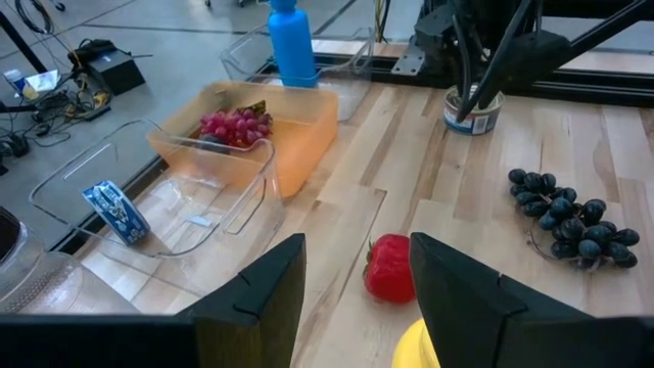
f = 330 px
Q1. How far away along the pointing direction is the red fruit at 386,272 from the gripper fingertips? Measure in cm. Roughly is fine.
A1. 16 cm

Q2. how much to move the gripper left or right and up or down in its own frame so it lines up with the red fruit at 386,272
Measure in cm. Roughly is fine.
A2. Right 4 cm, down 12 cm

